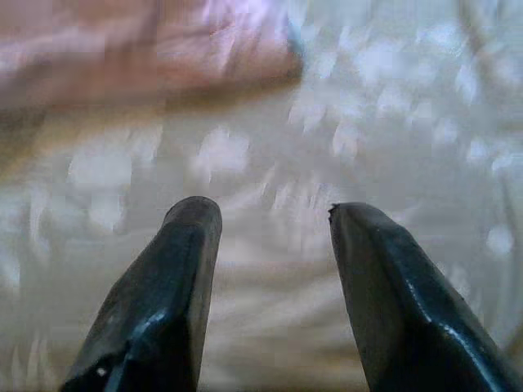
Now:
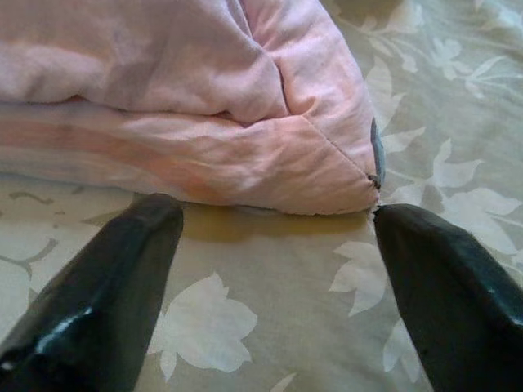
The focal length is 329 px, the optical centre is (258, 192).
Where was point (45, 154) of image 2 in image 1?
[120, 91]
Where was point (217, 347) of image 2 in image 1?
[230, 164]
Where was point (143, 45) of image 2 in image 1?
[147, 21]
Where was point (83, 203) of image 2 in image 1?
[143, 116]
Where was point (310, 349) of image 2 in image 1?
[281, 154]
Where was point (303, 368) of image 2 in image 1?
[280, 164]
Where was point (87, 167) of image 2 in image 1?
[139, 92]
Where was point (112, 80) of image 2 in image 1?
[139, 42]
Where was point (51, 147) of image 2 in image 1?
[121, 86]
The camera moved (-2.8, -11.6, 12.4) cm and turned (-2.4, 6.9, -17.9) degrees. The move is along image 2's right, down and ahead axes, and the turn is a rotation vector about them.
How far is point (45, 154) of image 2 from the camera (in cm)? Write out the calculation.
In image 1: (120, 91)
Lens distortion: small
With the camera's turn undone = (120, 91) rotated by (2.4, -6.9, 17.9) degrees = (112, 23)
Parallax in y = 23 − 154 = -131 px
Pixels from centre = 23 − 192 = -169 px
Depth = (focal length × move down − pixels from centre × move ahead) ÷ parallax = (329 × (-11.6) − (-169) × 12.4) ÷ (-131) = (-3816.4 − (-2095.6)) ÷ (-131) = -1720.8 ÷ (-131) = 13.1 cm
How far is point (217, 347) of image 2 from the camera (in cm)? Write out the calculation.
In image 1: (230, 164)
Lens distortion: small
With the camera's turn undone = (230, 164) rotated by (2.4, -6.9, 17.9) degrees = (202, 136)
Parallax in y = 136 − 347 = -211 px
Pixels from centre = 136 − 192 = -56 px
Depth = (focal length × move down − pixels from centre × move ahead) ÷ parallax = (329 × (-11.6) − (-56) × 12.4) ÷ (-211) = (-3816.4 − (-694.4)) ÷ (-211) = -3122 ÷ (-211) = 14.8 cm
